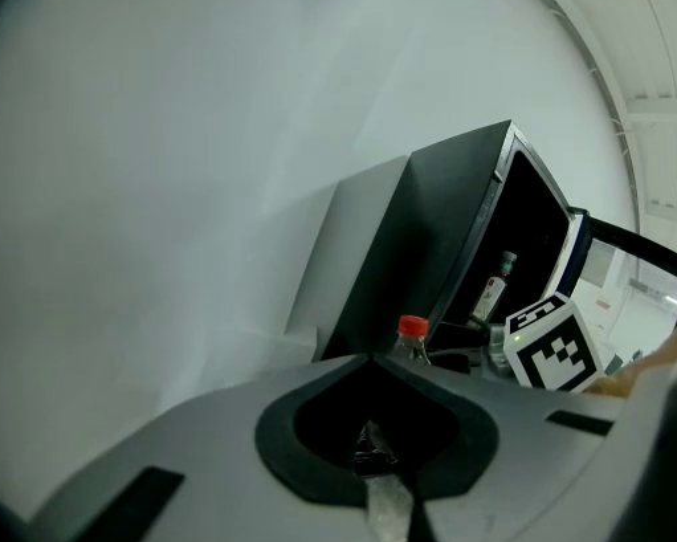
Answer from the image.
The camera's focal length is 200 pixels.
(1) camera to the point at column 305, row 74 distance pls
(Unit: millimeters) A rough figure will do. Spell it out.
Solution: Three hundred sixty-four millimetres.
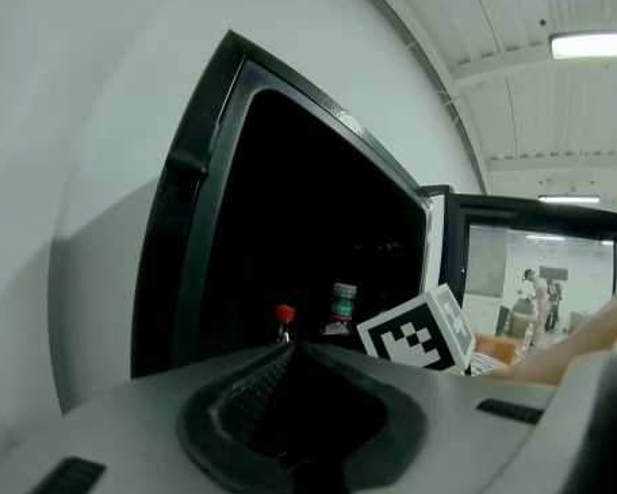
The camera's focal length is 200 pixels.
(2) camera to the point at column 417, row 357 distance pls
(Unit: millimeters) A rough figure will do. Spell it out.
Solution: One hundred twenty-six millimetres.
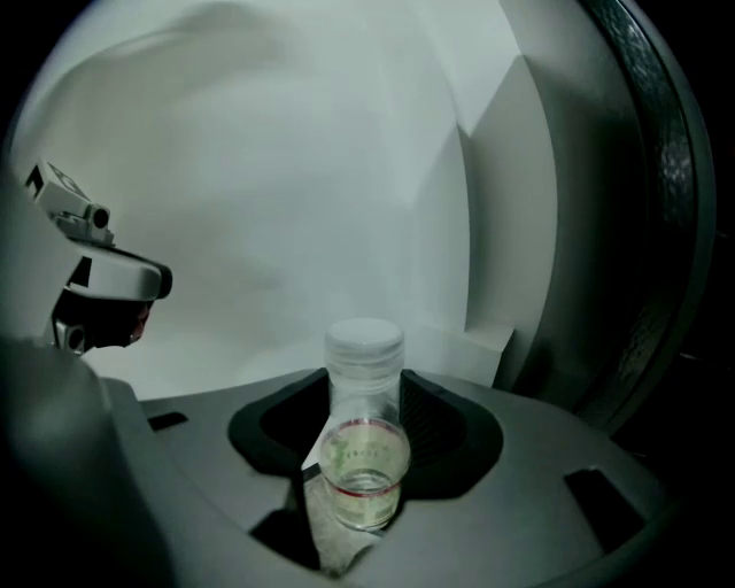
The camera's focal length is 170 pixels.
(3) camera to the point at column 275, row 299 distance pls
(Unit: millimeters) A rough figure will do. Spell it out.
Solution: Two hundred sixty-nine millimetres.
